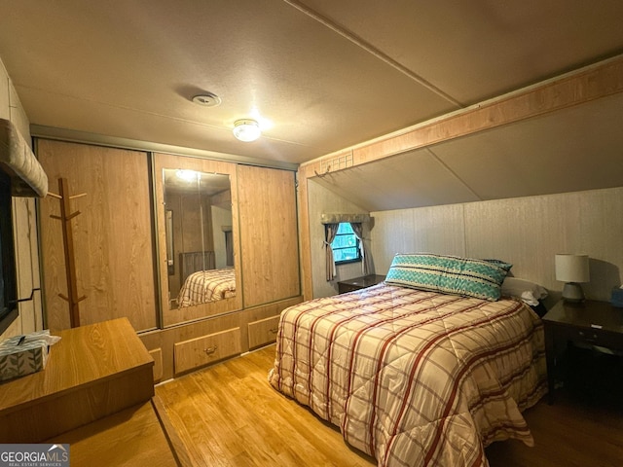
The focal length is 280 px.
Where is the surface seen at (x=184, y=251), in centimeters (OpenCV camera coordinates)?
(-124, 18, 270)

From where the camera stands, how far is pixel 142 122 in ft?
6.87

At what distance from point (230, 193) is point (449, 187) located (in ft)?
7.70

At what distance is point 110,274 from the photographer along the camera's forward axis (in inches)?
92.4

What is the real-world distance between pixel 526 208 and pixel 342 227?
208cm

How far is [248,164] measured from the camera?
10.4 feet

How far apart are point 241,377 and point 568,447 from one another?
2381mm

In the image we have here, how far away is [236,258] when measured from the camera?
10.0ft

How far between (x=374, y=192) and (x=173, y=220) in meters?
2.31

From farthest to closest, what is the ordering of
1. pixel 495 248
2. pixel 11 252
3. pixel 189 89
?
pixel 495 248 → pixel 189 89 → pixel 11 252

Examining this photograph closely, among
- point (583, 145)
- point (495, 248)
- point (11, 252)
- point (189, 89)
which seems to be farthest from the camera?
point (495, 248)

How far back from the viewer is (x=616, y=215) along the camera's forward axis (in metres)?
2.22

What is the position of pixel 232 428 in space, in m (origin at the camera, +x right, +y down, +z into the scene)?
(-0.55, 1.36, 1.92)

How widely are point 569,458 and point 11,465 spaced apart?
246 cm

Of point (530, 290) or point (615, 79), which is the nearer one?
point (615, 79)

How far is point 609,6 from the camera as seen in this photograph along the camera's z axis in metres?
1.13

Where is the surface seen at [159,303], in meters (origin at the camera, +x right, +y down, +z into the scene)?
(-1.43, 0.65, 2.58)

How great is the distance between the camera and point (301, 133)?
2.50m

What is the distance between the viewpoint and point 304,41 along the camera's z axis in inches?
50.2

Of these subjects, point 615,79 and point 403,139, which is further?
point 403,139

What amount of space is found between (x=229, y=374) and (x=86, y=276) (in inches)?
59.8

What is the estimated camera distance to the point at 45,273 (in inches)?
81.7

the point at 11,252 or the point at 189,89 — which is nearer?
the point at 11,252
